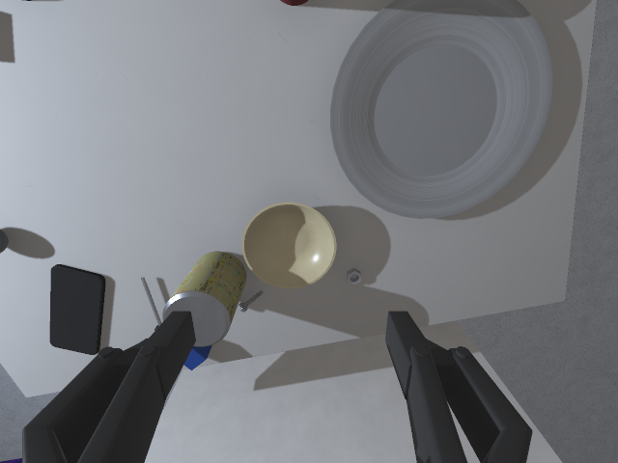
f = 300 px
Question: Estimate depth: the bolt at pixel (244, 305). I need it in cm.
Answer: It's about 44.3 cm away.

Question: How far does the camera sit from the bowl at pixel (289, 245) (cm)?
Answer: Estimated at 41.6 cm.

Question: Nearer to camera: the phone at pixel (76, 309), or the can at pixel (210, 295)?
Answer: The can, I think.

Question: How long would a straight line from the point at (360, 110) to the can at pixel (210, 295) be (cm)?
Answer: 26.8 cm

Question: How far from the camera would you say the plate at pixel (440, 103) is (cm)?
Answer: That's 35.4 cm.

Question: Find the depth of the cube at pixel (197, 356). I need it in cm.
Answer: Estimated at 44.5 cm.

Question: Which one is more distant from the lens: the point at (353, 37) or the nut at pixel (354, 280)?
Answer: Farther: the nut at pixel (354, 280)

